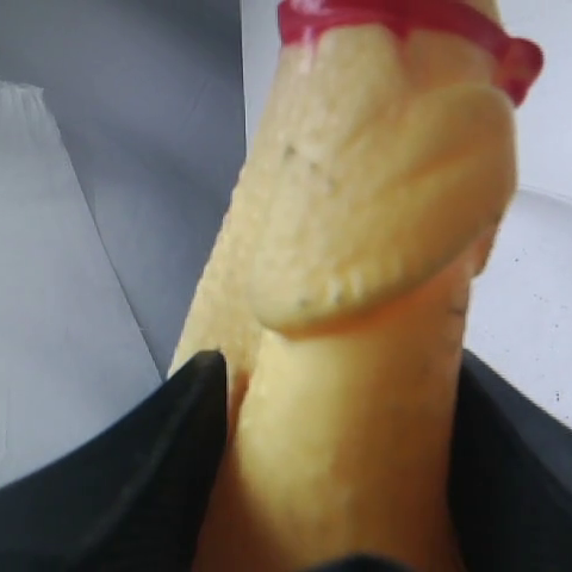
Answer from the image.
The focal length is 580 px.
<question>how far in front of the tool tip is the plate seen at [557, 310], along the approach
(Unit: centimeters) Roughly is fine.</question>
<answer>17 centimeters</answer>
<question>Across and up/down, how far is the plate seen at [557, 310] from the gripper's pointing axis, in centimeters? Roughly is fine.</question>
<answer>Right by 12 centimeters, down by 6 centimeters</answer>
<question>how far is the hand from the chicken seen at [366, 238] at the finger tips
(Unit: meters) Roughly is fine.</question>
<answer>0.05 meters</answer>
